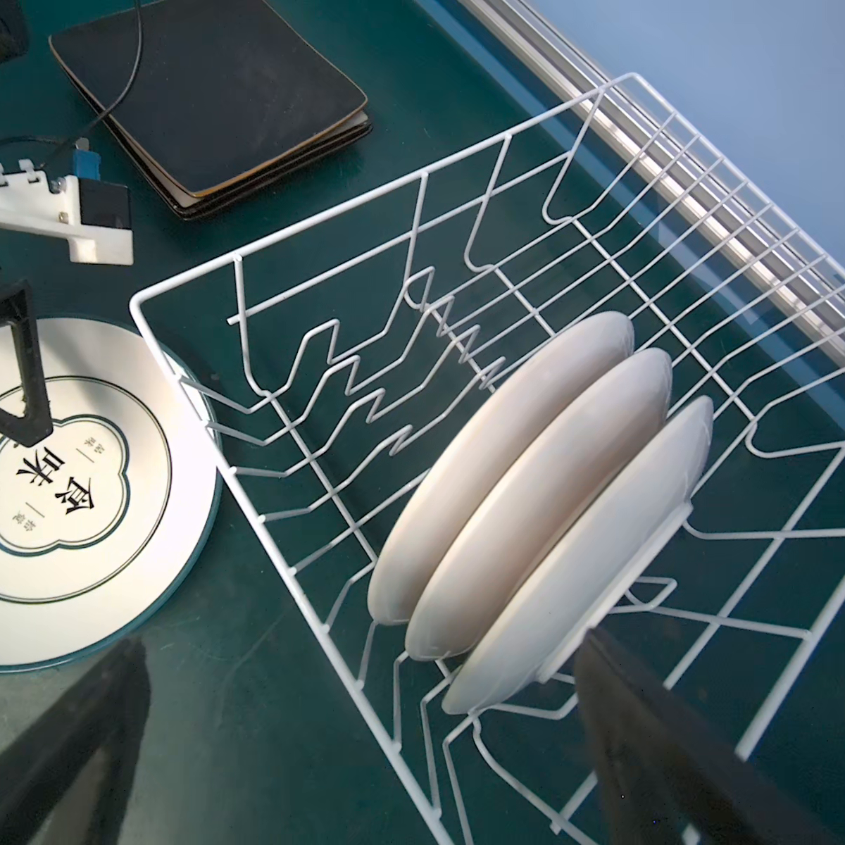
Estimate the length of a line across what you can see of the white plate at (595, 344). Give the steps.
True size ≈ 16.6 cm
Opposite edges: (368, 604), (611, 312)
Size in the image = √((611 − 368)² + (604 − 312)²) = 380 px
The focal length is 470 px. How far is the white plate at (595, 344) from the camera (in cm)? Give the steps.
Depth = focal length × true size ÷ size in the image = 470 × 16.6 ÷ 380 = 20.5 cm
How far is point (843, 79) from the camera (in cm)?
35.7
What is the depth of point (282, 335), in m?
0.377
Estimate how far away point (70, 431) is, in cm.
31.9
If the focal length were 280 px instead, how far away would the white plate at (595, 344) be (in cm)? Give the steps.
Depth = focal length × true size ÷ size in the image = 280 × 16.6 ÷ 380 = 12.2 cm
